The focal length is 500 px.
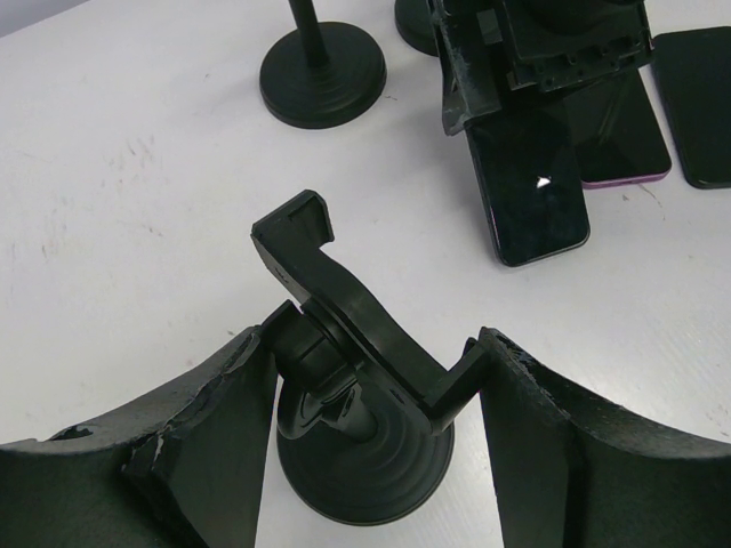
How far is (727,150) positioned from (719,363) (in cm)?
16.2

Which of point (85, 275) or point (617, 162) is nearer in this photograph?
point (617, 162)

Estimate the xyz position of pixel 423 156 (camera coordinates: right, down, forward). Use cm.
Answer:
(4.7, -9.4, 39.8)

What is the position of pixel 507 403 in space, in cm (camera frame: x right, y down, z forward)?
(3.3, 3.0, 11.1)

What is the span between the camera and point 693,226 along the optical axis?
13.32 inches

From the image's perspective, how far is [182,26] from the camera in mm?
507

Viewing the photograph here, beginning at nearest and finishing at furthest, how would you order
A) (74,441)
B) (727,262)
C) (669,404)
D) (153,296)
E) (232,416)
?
1. (74,441)
2. (232,416)
3. (669,404)
4. (727,262)
5. (153,296)

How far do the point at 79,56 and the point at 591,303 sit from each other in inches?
21.18

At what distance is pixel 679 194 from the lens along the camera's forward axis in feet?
1.15

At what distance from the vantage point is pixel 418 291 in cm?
35.4

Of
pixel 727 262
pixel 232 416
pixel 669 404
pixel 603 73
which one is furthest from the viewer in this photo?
pixel 727 262

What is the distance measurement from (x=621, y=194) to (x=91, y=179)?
44.1cm

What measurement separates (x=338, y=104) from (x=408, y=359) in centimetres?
34.0

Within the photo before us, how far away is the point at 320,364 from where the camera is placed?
0.13 metres

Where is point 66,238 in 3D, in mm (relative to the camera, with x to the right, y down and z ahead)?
(-252, -30, 426)

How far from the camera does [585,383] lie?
0.31 meters

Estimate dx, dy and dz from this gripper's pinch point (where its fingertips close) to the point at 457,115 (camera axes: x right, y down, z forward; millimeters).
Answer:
(50, -114, 146)

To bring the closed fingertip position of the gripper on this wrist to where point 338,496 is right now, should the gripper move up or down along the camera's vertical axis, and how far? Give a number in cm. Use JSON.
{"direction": "down", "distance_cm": 11.6}

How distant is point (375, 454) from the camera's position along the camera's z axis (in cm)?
30.7

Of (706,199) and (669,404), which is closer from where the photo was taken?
(669,404)

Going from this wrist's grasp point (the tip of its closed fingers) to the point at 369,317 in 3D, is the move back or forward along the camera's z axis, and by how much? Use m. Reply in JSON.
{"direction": "back", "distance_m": 0.025}

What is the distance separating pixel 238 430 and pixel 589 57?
10.04 inches

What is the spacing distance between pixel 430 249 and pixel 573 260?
10.2 cm

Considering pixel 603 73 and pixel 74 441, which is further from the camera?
pixel 603 73

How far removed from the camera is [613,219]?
0.35m

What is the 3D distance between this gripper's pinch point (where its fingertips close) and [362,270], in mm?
220

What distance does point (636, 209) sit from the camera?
350 mm
